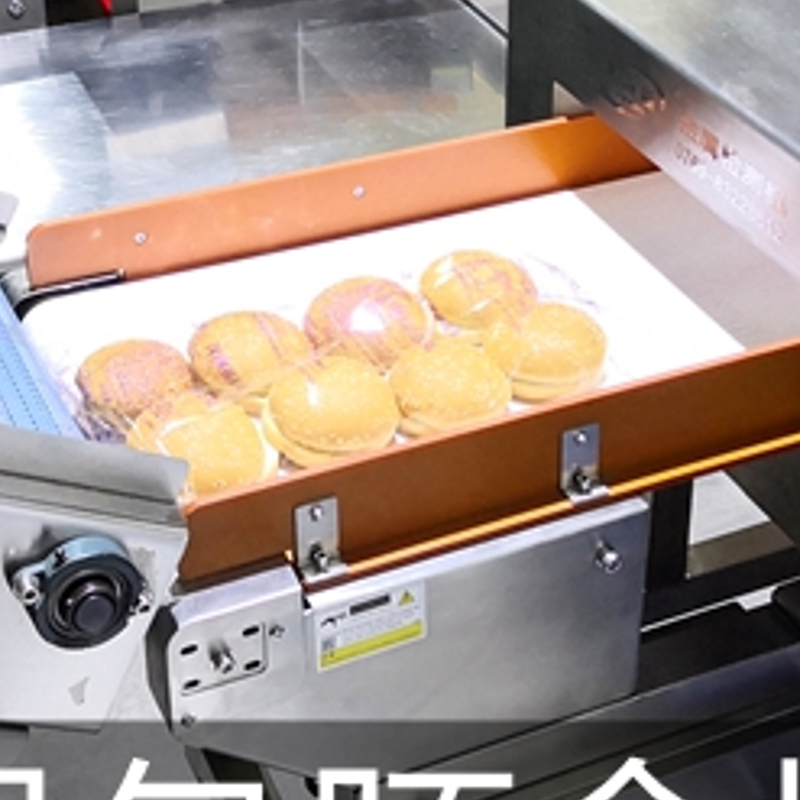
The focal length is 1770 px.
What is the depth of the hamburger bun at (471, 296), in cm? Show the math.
Edges: (419, 292), (538, 292)
Actual size ≈ 10.0 cm
Size in the image = 538 - 419 = 119 px
Depth = focal length × actual size / size in the image = 1770 × 10.0 / 119 = 148.7 cm
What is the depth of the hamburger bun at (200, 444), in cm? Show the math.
Edges: (157, 401), (255, 485)
Actual size ≈ 9.5 cm
Size in the image = √((255 - 157)² + (485 - 401)²) = 129 px
Depth = focal length × actual size / size in the image = 1770 × 9.5 / 129 = 130.3 cm
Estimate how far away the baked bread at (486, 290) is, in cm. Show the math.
Edges: (419, 292), (538, 292)
Actual size ≈ 10.0 cm
Size in the image = 538 - 419 = 119 px
Depth = focal length × actual size / size in the image = 1770 × 10.0 / 119 = 148.7 cm
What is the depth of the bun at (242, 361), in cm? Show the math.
Edges: (282, 317), (210, 391)
Actual size ≈ 8.1 cm
Size in the image = √((282 - 210)² + (391 - 317)²) = 103 px
Depth = focal length × actual size / size in the image = 1770 × 8.1 / 103 = 139.2 cm
